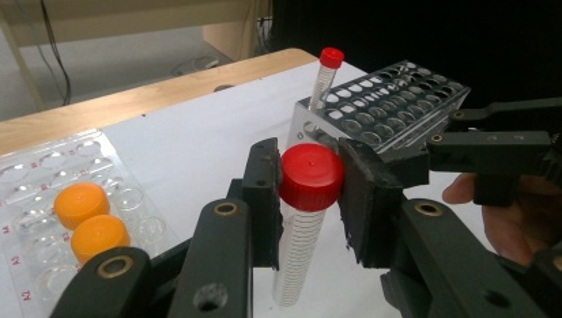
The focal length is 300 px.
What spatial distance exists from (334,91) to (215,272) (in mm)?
317

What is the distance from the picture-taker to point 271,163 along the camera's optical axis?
0.089 m

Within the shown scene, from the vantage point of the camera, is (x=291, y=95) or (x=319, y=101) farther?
(x=291, y=95)

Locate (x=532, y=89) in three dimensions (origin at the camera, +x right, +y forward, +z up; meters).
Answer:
(0.691, 0.813, 0.193)

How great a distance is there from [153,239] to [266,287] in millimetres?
104

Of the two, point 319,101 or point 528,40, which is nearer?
point 319,101

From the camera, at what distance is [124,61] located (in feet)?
6.172

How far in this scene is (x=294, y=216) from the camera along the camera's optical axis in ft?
0.338

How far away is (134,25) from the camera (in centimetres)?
137.9

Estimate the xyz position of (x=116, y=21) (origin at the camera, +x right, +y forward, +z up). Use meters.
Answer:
(-0.746, 1.320, 0.627)

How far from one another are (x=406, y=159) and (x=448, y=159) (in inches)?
0.84

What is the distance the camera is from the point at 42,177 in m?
0.201

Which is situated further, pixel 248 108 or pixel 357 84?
pixel 248 108

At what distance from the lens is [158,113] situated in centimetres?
38.6

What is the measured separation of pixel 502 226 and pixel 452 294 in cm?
15.5

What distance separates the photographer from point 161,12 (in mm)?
1426

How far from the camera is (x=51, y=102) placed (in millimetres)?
1445

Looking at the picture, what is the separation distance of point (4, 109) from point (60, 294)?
1.760 metres

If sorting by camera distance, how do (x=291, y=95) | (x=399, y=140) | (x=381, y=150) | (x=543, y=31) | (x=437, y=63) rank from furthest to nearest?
(x=437, y=63), (x=543, y=31), (x=291, y=95), (x=399, y=140), (x=381, y=150)

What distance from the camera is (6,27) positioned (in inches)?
43.27

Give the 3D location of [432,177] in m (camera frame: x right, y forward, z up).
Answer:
(0.185, 0.364, -0.023)

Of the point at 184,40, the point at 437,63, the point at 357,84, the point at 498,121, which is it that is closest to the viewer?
the point at 498,121

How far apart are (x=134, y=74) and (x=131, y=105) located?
157.9cm
